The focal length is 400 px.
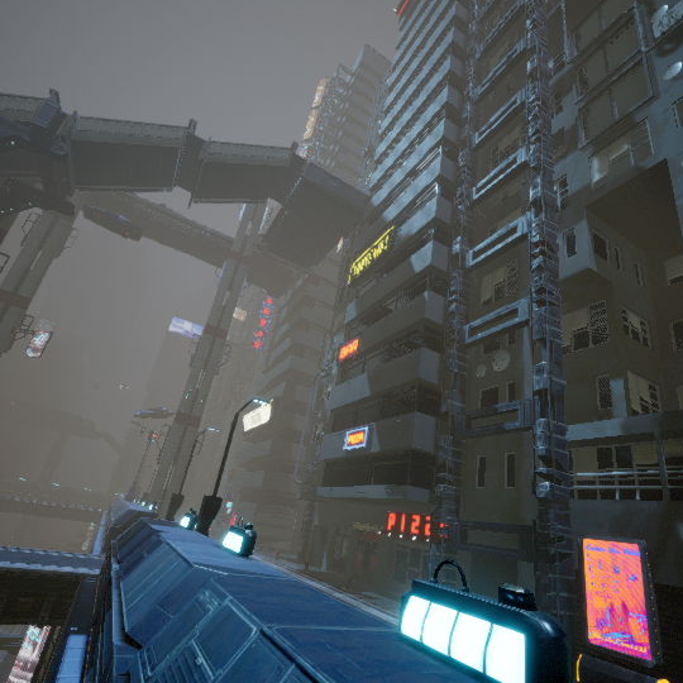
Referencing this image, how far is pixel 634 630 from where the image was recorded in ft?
32.5

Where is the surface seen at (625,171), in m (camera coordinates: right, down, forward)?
(10.83, -6.45, 15.09)

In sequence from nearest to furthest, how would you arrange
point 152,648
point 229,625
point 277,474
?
1. point 229,625
2. point 152,648
3. point 277,474

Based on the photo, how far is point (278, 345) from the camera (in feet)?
171

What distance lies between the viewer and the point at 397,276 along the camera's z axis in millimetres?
22491

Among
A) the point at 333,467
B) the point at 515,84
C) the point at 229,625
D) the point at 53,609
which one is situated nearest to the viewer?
the point at 229,625

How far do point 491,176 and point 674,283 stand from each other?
9337 millimetres

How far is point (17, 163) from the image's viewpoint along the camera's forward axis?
25.8 m

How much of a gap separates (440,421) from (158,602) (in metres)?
13.2

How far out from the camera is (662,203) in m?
15.4

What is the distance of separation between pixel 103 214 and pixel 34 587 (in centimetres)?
2992

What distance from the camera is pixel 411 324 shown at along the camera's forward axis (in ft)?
63.6

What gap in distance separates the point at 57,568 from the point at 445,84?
31835mm

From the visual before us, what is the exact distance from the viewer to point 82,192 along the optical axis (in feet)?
129

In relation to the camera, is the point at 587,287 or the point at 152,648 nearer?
the point at 152,648

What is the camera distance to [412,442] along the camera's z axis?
1609 centimetres

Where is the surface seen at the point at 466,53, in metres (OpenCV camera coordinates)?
(8.51, -19.40, 27.84)

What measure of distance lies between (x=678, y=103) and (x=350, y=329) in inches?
730

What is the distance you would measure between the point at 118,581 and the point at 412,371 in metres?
13.0

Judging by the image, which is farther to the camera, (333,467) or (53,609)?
(333,467)

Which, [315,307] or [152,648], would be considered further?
[315,307]

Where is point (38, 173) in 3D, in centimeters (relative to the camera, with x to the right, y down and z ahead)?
(-1872, -1033, 2680)

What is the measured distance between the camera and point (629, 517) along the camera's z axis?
10.9 meters
